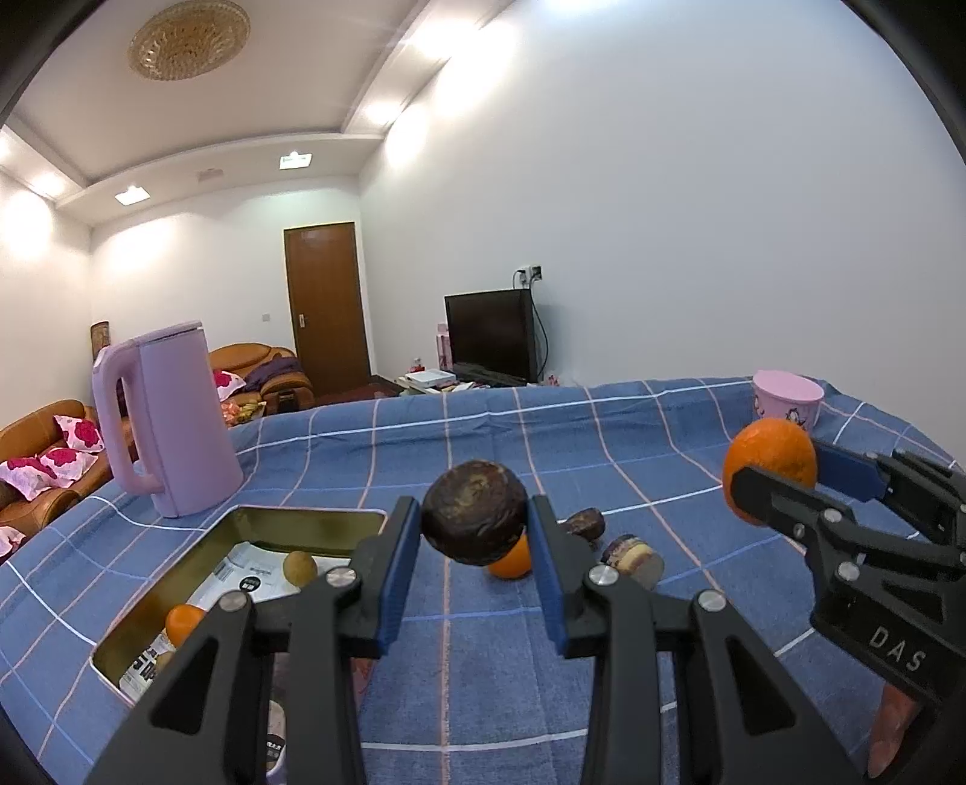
**In this picture, how far from the camera is the pink kettle, in mm? A rough figure will do. Number only.**
324

**I'd like to know the width of the dark wrinkled fruit at pixel (474, 511). I need it in mm. A rough figure will do. Number only.**
35

**Can you tell how far the pink tin is from the camera, in mm? A rough figure will do. Number only.**
301

**How far would I have to move to get from the pink kettle at pixel (186, 451) to the dark wrinkled fruit at pixel (474, 511) in a straight line, in mm? A rough figure will do. Number only.**
385

